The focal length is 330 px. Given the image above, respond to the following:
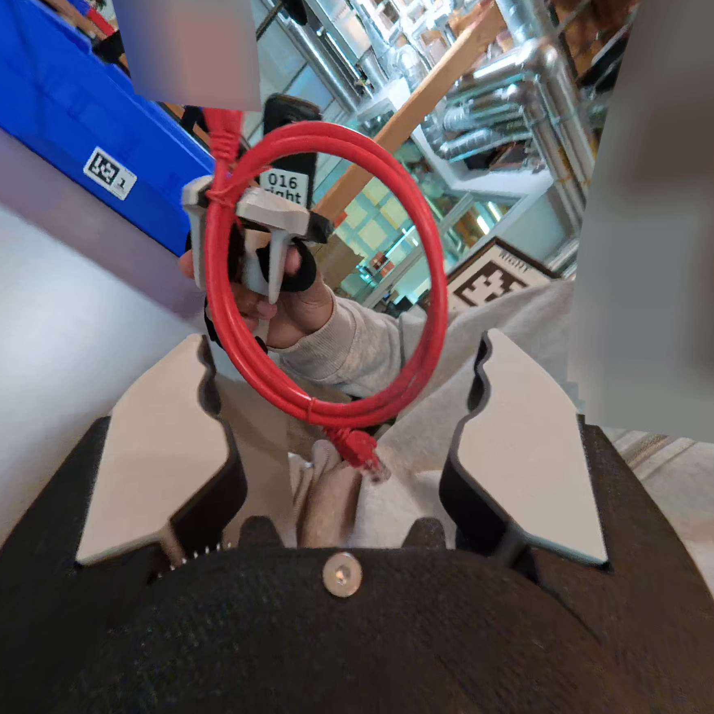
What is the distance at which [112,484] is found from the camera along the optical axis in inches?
2.60

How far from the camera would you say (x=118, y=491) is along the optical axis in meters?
0.065

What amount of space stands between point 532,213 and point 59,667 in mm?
3623

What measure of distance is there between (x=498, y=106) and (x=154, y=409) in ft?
10.658

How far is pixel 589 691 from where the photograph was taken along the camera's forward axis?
0.041 m

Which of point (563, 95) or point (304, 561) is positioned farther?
point (563, 95)

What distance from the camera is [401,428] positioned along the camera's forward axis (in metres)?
0.325

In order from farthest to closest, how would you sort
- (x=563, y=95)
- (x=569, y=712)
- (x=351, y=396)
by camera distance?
1. (x=563, y=95)
2. (x=351, y=396)
3. (x=569, y=712)

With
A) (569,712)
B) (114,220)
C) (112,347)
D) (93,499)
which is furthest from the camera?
(114,220)

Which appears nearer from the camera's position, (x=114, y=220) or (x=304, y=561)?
(x=304, y=561)

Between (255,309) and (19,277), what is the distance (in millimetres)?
134

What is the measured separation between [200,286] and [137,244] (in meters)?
0.208

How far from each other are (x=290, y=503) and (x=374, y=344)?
233 mm

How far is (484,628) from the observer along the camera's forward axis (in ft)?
0.150

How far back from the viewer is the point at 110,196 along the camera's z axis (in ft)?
1.108

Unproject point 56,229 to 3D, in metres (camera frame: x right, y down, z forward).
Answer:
(-0.233, -0.098, 0.244)

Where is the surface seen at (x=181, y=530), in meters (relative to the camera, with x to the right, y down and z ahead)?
(-0.033, 0.032, 0.061)

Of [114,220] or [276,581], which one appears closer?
[276,581]

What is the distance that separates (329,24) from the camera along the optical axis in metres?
4.102

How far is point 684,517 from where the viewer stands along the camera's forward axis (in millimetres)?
192

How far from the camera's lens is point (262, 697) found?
0.130 feet

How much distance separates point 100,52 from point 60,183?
3326mm

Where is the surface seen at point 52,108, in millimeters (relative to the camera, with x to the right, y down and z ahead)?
(-283, -230, 290)
